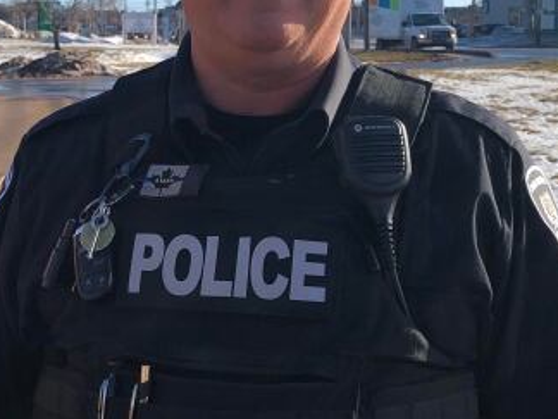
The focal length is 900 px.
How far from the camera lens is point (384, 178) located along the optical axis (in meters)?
1.43

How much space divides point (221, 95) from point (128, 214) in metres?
0.28

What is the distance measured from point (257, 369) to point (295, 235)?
212mm

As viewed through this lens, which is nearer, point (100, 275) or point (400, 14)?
point (100, 275)

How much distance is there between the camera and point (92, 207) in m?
1.50

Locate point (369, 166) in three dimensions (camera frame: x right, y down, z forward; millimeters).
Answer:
(143, -70, 1443)

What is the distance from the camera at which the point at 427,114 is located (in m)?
1.59

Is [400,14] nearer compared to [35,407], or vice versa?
[35,407]

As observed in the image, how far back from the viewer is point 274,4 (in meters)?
1.47

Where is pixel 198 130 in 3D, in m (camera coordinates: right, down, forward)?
(-0.14, -0.14, 1.54)

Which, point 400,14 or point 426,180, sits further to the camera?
point 400,14

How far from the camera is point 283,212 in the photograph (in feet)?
4.66

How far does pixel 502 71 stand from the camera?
31402mm

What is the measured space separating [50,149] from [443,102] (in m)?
0.72

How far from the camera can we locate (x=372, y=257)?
55.1 inches

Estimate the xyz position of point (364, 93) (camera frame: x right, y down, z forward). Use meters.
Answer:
(0.15, -0.21, 1.60)

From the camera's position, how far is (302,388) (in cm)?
134

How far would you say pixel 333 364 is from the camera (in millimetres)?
1351

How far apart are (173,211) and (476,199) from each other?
0.49 metres

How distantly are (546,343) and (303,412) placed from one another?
0.43 meters

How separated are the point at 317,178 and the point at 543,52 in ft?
162
